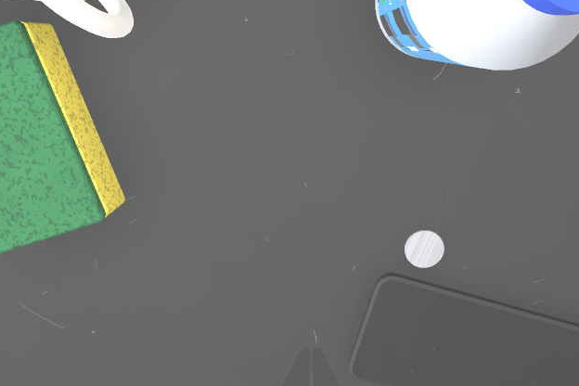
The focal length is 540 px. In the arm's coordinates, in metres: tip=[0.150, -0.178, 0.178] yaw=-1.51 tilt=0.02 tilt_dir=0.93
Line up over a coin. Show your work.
Coin: pixel (424, 249)
Spot straight below the gripper: (316, 215)
Error right in the picture ≈ 0.065 m
Error up in the picture ≈ -0.019 m
Picture right, in the arm's axes = (cos(yaw), sin(yaw)) = (cos(-1.51), sin(-1.51)) = (0.061, -0.998)
Picture up, in the arm's axes = (-sin(yaw), cos(yaw)) = (0.998, 0.061)
Move = error right · picture right + error up · picture up = 0.065 · (0.061, -0.998) + (-0.019) · (0.998, 0.061) = (-0.015, -0.066) m
Goal = tip + move = (0.150, -0.178) + (-0.015, -0.066) = (0.135, -0.244) m
Length of the move = √((-0.015)² + (-0.066)²) = 0.068 m
Already lined up (within 0.02 m)? 0.068 ≥ 0.02, so no
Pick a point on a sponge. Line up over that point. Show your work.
Sponge: pixel (40, 143)
Spot straight below the gripper: (316, 215)
Error right in the picture ≈ -0.139 m
Error up in the picture ≈ 0.048 m
Picture right, in the arm's axes = (cos(yaw), sin(yaw)) = (cos(-1.51), sin(-1.51)) = (0.061, -0.998)
Picture up, in the arm's axes = (-sin(yaw), cos(yaw)) = (0.998, 0.061)
Move = error right · picture right + error up · picture up = -0.139 · (0.061, -0.998) + 0.048 · (0.998, 0.061) = (0.039, 0.142) m
Goal = tip + move = (0.150, -0.178) + (0.039, 0.142) = (0.189, -0.036) m
Length of the move = √(0.039² + 0.142²) = 0.147 m
Already lined up (within 0.02 m)? 0.147 ≥ 0.02, so no
